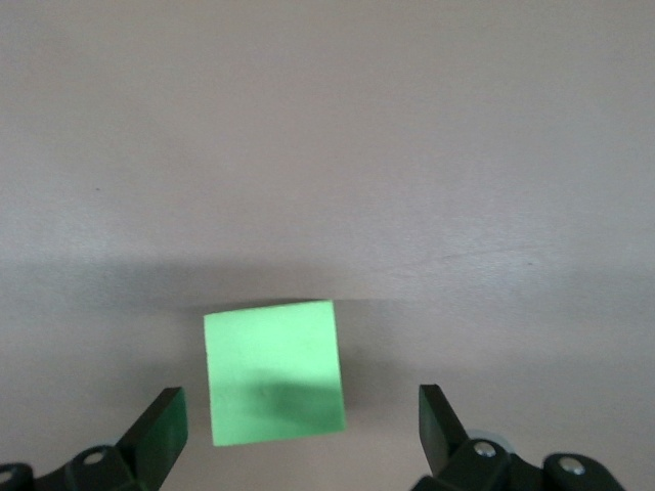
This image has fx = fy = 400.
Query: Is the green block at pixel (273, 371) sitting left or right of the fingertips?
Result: Left, judging by the image.
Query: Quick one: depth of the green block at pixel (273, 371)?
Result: The green block at pixel (273, 371) sits about 183 millimetres away.
